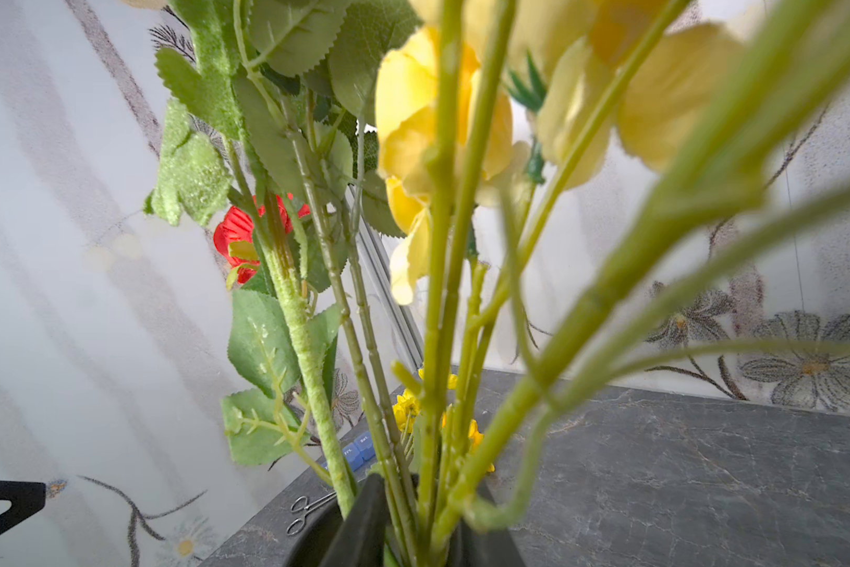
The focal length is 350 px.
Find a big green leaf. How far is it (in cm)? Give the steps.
Location: (296, 19)
Edges: (250, 33), (337, 33)
Size in the image = 337 − 250 = 87 px
Real size ≈ 3.3 cm
Distance from the camera = focal length × real size ÷ size in the image = 350 × 3.3 ÷ 87 = 13.3 cm
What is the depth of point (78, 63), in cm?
48.7
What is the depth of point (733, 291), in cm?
36.2
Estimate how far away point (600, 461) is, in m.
0.39
